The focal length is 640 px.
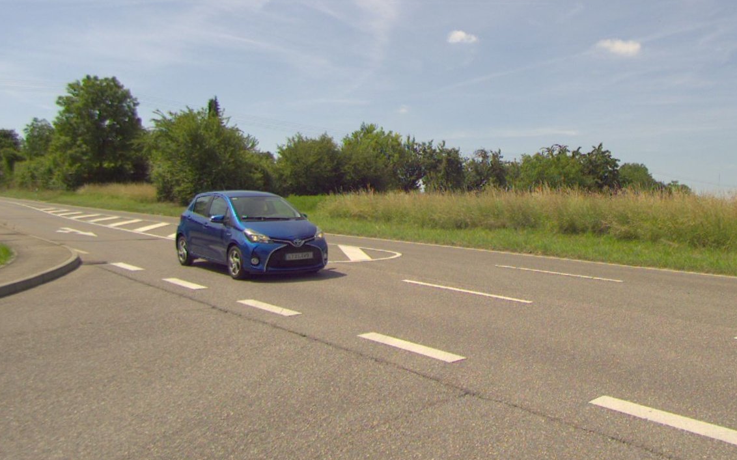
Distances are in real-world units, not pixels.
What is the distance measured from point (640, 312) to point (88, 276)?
8713mm

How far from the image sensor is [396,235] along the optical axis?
2087 cm

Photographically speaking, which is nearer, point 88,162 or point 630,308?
point 630,308

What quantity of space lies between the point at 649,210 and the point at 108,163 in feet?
215

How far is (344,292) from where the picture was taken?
970 cm

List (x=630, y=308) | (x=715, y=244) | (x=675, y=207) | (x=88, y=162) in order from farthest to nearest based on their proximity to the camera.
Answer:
(x=88, y=162)
(x=675, y=207)
(x=715, y=244)
(x=630, y=308)

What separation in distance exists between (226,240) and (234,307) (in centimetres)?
361

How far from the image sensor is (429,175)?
60.5 meters

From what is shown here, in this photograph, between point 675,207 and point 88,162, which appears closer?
point 675,207

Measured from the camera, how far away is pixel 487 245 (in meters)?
17.7

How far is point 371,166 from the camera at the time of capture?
48588 millimetres

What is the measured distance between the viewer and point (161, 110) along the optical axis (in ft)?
132

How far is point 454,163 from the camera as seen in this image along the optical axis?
54835 mm

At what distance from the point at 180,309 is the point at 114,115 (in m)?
65.4

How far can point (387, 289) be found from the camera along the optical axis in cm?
983

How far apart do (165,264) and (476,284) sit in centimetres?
645

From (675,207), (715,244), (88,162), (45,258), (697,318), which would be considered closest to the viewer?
(697,318)

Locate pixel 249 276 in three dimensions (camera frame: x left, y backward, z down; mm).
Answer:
(2033, -11429, 761)

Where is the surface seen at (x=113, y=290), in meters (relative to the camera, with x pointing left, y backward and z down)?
(3.67, -9.84, 0.83)

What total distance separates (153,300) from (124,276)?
105 inches

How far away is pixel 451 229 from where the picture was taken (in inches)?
810

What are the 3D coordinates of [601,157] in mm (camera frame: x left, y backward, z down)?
(-27207, -72122, -8070)

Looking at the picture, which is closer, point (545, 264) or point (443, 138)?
point (545, 264)
